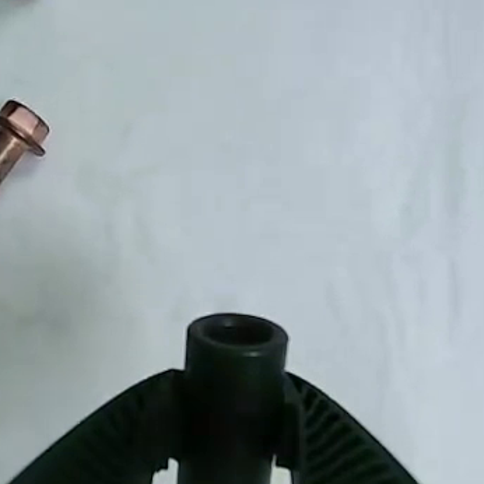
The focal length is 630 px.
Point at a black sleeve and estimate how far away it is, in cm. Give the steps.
Position in the image: (232, 386)
Opposite edges: (175, 411), (282, 423)
Size in the image = √((282 − 175)² + (423 − 411)²) = 108 px
True size ≈ 2.2 cm
Distance = focal length × true size ÷ size in the image = 630 × 2.2 ÷ 108 = 12.8 cm
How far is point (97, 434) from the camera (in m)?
0.113
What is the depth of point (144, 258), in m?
0.209
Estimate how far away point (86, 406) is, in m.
0.201
